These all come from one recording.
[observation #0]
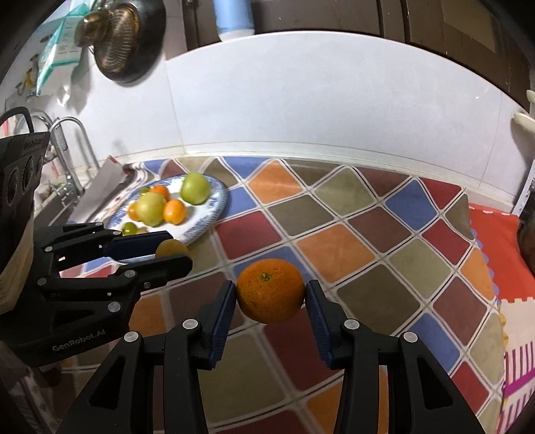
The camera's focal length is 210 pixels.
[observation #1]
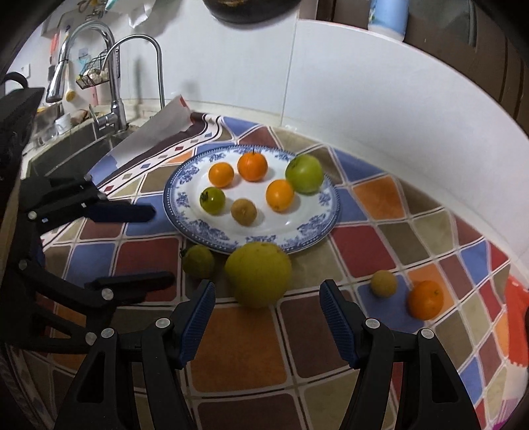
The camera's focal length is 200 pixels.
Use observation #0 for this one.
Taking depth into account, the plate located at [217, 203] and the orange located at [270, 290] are 20.8cm apart.
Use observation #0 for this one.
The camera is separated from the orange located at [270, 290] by 10.4cm.
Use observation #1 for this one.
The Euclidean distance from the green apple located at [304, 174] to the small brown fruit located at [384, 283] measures 15.1cm.
